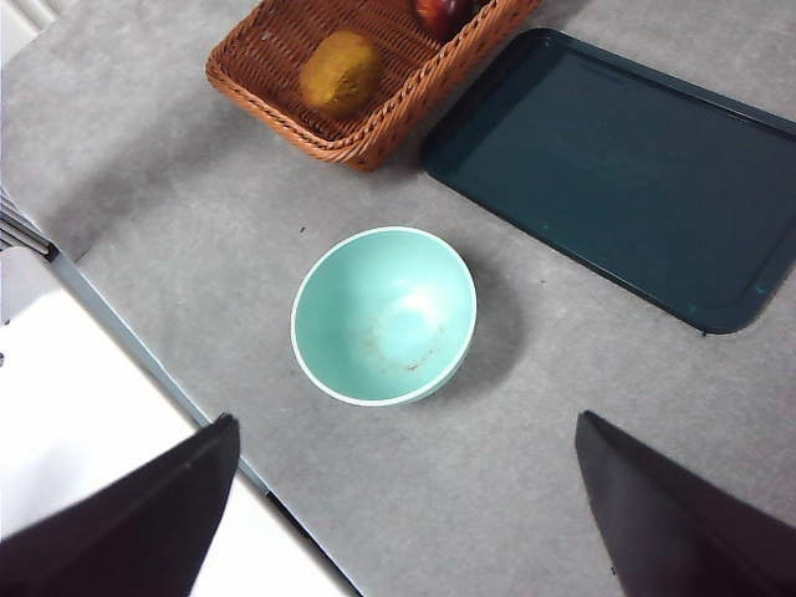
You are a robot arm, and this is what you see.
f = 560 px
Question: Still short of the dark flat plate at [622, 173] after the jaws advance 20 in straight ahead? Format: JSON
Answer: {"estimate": false}

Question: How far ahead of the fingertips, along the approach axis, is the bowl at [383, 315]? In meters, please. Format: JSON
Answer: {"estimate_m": 0.267}

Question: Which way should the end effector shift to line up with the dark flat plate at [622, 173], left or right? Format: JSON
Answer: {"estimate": "right"}

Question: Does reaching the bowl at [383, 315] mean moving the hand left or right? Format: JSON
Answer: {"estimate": "left"}

